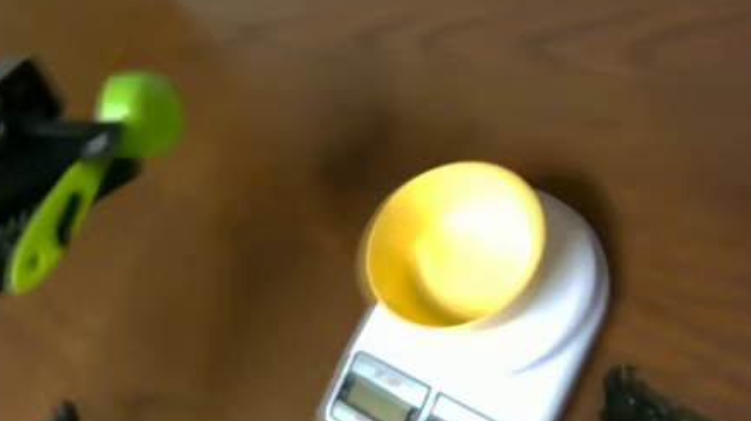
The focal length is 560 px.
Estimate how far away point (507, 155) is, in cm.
46.1
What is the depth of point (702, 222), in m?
0.36
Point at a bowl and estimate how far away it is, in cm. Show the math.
Location: (459, 246)
Endpoints: (361, 252), (546, 236)
Span in pixels = sqrt((546 - 361)^2 + (252 - 236)^2) = 186 px
Physical span ≈ 12.1 cm
Distance = focal length * physical span / span in pixels = 560 * 12.1 / 186 = 36.4 cm
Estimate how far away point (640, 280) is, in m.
0.37
